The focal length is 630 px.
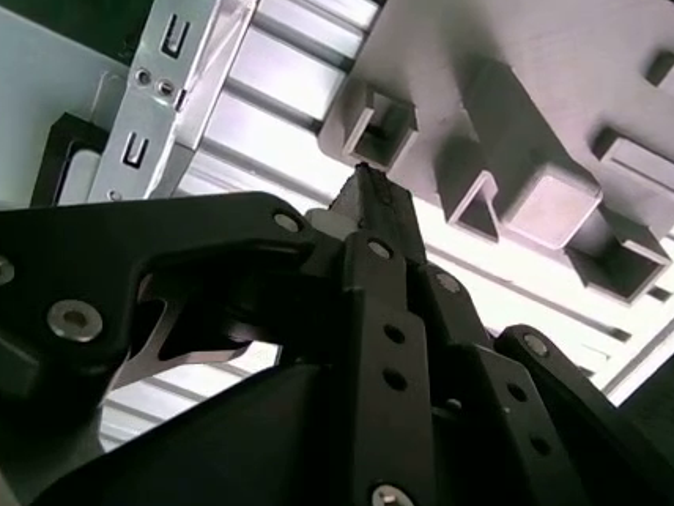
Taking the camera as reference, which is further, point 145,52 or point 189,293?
point 145,52

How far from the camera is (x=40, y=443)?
71 millimetres

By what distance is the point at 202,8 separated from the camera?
16.2cm

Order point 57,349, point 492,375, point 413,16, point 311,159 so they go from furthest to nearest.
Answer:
point 311,159
point 413,16
point 492,375
point 57,349

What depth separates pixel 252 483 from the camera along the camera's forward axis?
0.07 metres

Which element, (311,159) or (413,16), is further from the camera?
(311,159)

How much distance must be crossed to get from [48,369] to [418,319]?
0.06 metres

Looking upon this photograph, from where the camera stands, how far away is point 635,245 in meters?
0.34

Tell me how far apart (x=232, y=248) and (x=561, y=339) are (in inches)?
15.25

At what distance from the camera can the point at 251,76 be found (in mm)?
345

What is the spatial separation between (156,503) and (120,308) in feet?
0.09

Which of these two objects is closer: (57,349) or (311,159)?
(57,349)

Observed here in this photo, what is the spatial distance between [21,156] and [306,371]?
0.516ft

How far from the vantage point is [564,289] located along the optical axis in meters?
0.42

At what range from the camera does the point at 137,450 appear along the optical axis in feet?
0.22

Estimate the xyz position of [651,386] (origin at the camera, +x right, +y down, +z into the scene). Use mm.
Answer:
(792, 337, 1575)

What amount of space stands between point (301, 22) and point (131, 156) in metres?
0.18

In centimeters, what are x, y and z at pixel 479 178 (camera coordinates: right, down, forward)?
(7.4, -3.9, 32.6)

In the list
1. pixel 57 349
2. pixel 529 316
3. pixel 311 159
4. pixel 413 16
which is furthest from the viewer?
pixel 529 316

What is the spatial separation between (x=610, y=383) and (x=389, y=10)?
315 millimetres

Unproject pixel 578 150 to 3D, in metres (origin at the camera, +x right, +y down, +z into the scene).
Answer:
(0.138, -0.059, 0.357)

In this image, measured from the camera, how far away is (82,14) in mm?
304

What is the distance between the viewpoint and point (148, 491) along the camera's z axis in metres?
0.06
